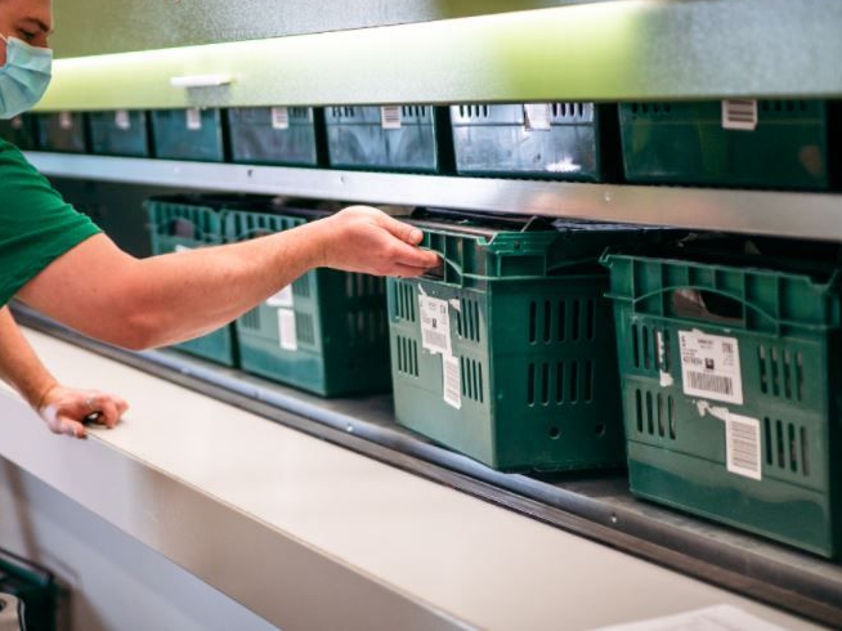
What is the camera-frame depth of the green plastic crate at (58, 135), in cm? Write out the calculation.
Opposite edges: (36, 132), (86, 132)
Real span across the view ≈ 14.6 cm
Span in the image = 86 - 36 = 50 px
Focal length ≈ 1250 px
Distance = focal length * real span / span in the image = 1250 * 14.6 / 50 = 365.0 cm
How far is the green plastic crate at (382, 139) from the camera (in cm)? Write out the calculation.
Opposite edges: (326, 138), (438, 138)
Real span across the view ≈ 20.6 cm
Span in the image = 438 - 326 = 112 px
Distance = focal length * real span / span in the image = 1250 * 20.6 / 112 = 229.9 cm
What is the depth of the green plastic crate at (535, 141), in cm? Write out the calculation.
Opposite edges: (452, 142), (602, 142)
Real span across the view ≈ 23.1 cm
Span in the image = 602 - 452 = 150 px
Distance = focal length * real span / span in the image = 1250 * 23.1 / 150 = 192.5 cm
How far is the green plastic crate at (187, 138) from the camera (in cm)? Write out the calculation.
Opposite edges: (151, 135), (223, 135)
Real span across the view ≈ 17.3 cm
Span in the image = 223 - 151 = 72 px
Distance = focal length * real span / span in the image = 1250 * 17.3 / 72 = 300.3 cm
